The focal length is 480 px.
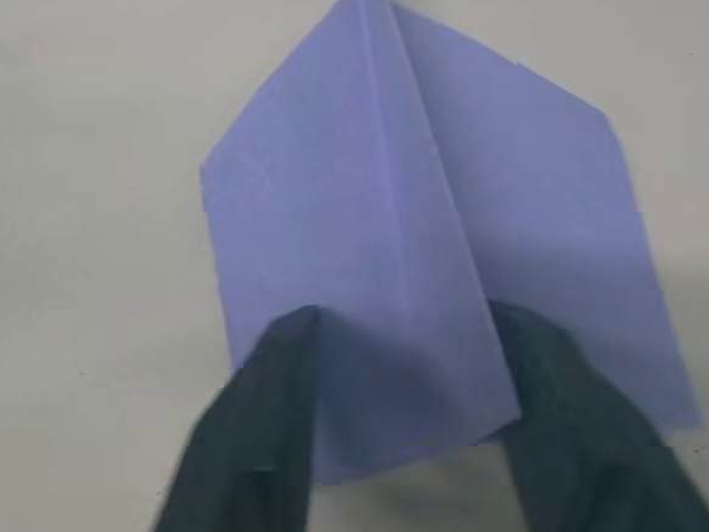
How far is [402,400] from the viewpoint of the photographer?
0.087m

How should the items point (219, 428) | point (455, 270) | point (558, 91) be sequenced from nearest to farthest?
point (219, 428)
point (455, 270)
point (558, 91)

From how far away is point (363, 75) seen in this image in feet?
0.349

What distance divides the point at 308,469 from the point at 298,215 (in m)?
0.054

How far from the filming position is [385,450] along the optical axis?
0.287 ft

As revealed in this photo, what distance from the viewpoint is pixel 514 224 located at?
0.107 meters

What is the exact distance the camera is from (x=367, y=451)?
9.0 centimetres

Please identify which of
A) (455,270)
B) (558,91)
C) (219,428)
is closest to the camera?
(219,428)

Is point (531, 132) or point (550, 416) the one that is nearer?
point (550, 416)

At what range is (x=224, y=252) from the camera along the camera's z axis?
0.114 meters

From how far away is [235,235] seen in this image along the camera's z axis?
11.2 cm

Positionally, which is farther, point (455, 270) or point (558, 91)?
point (558, 91)

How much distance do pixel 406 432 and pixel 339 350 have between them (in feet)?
0.067

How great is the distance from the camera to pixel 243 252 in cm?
11.0

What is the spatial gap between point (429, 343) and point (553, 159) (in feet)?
0.187

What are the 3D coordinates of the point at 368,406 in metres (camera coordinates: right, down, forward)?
(0.003, 0.027, 0.091)

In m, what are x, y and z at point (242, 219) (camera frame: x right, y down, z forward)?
(-0.026, -0.011, 0.112)

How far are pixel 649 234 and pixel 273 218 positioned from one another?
0.293 ft

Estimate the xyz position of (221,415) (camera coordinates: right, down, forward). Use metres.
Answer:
(-0.018, 0.020, 0.066)

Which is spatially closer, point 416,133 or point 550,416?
point 550,416

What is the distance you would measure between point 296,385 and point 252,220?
0.164 feet

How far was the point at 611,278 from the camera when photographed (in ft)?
0.339

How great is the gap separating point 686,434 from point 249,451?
90 mm
